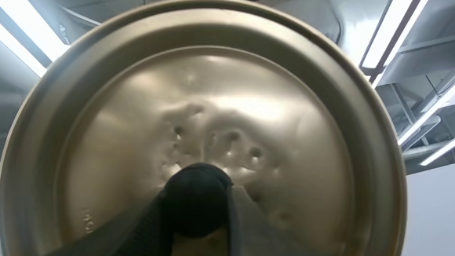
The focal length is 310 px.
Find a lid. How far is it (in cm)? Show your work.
Location: (223, 82)
Edges: (16, 122), (401, 159)
Apparent span = sqrt((401 - 16)^2 + (159 - 122)^2) = 387 px
Physical span ≈ 17.1 cm
Distance = focal length * physical span / apparent span = 310 * 17.1 / 387 = 13.7 cm
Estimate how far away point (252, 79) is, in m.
0.14
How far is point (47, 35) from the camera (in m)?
1.43
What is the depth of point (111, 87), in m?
0.14
